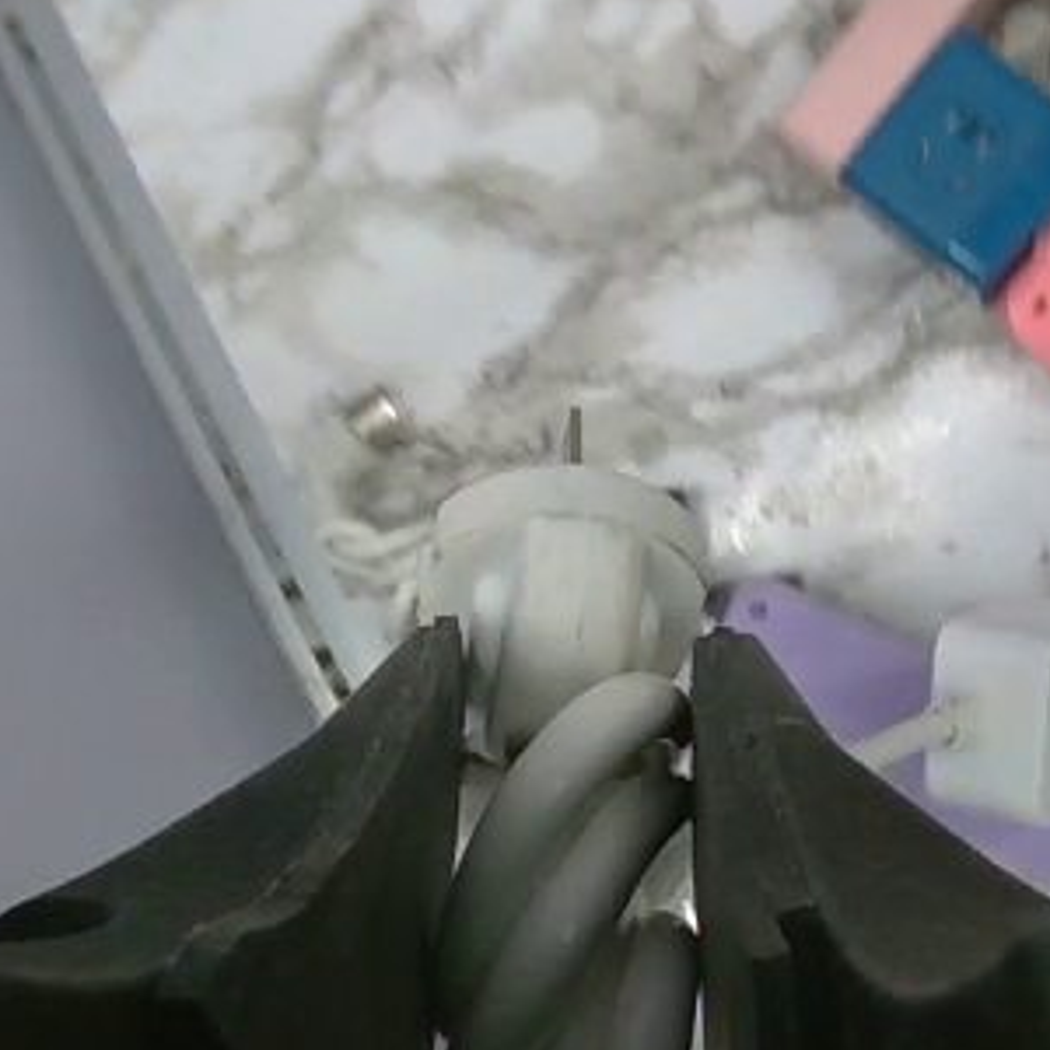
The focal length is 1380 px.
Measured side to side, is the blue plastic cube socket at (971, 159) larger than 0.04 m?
yes
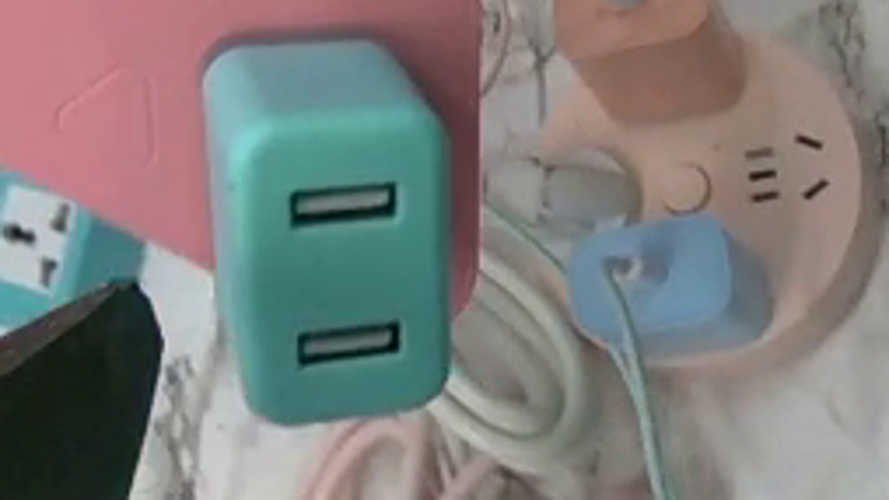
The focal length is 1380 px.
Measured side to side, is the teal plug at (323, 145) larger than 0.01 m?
yes
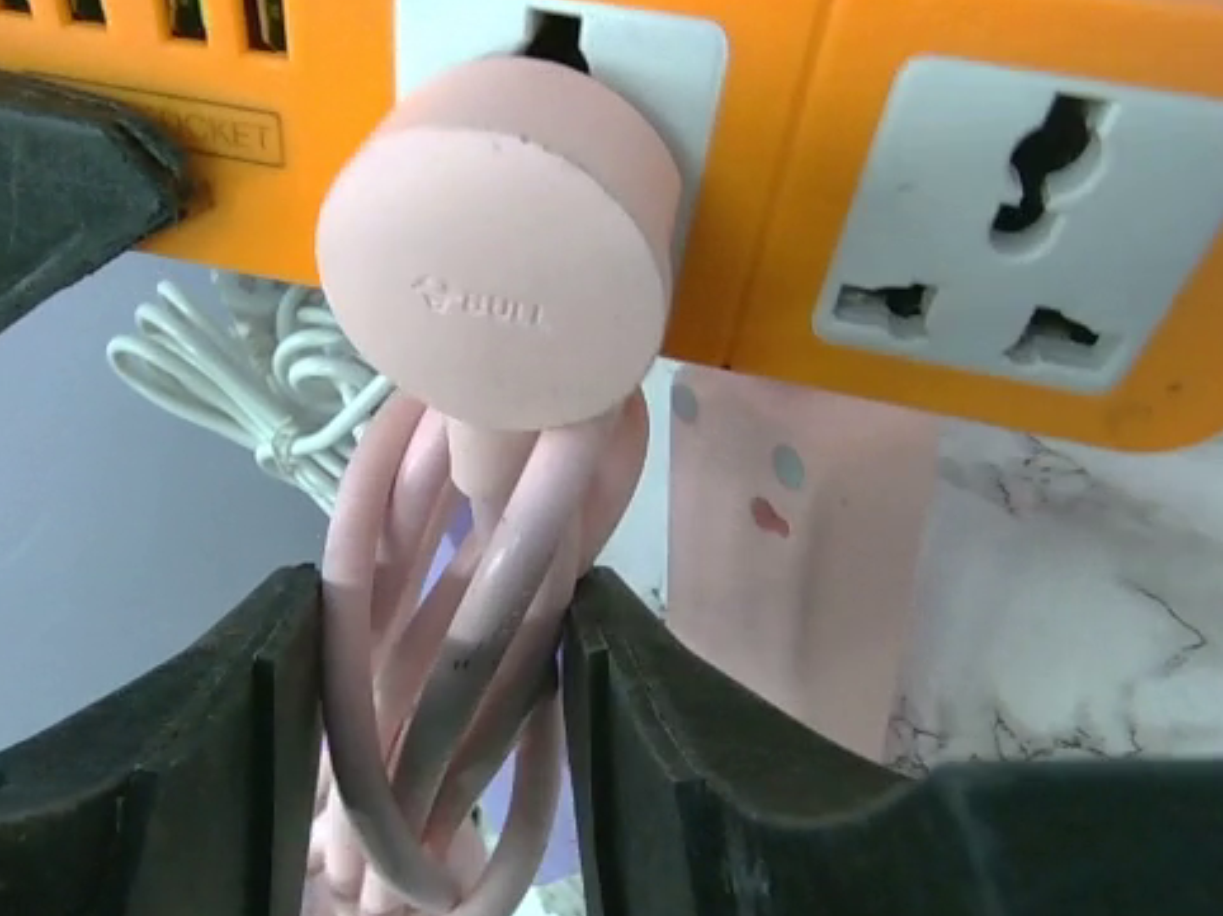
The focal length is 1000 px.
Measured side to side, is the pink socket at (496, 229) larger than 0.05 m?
no
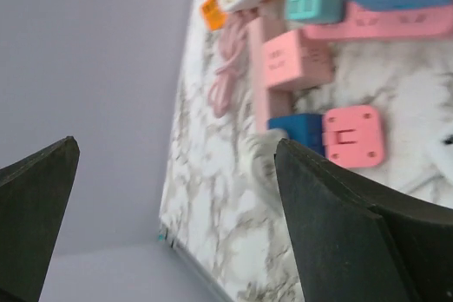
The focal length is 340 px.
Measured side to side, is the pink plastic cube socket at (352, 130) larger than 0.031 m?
yes
